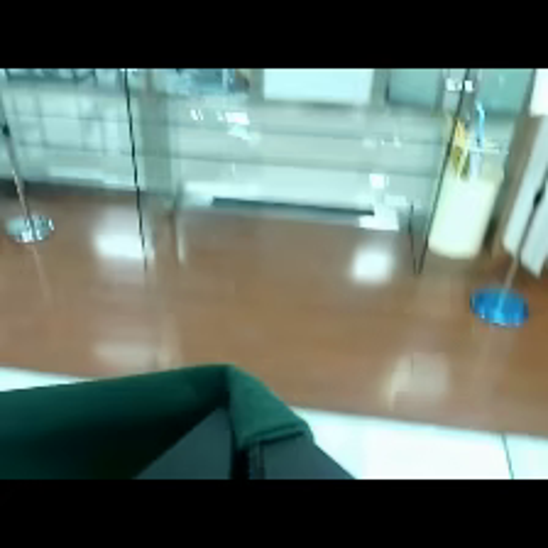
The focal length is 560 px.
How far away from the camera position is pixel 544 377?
102.8 cm

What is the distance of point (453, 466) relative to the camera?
2.804ft

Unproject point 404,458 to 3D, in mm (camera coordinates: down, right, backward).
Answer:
(238, 257, -864)

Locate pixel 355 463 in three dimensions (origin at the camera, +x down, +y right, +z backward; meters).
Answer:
(0.243, 0.180, -0.855)

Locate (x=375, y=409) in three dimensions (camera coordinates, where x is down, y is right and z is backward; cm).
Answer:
(18.1, 23.6, -96.0)

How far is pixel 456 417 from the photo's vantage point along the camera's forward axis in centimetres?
94.8

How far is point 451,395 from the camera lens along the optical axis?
991 millimetres

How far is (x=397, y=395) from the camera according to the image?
38.94 inches

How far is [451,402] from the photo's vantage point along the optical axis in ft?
3.200

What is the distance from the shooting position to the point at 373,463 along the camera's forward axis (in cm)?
85.6

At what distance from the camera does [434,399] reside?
97.9 centimetres

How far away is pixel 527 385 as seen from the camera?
101.2 centimetres
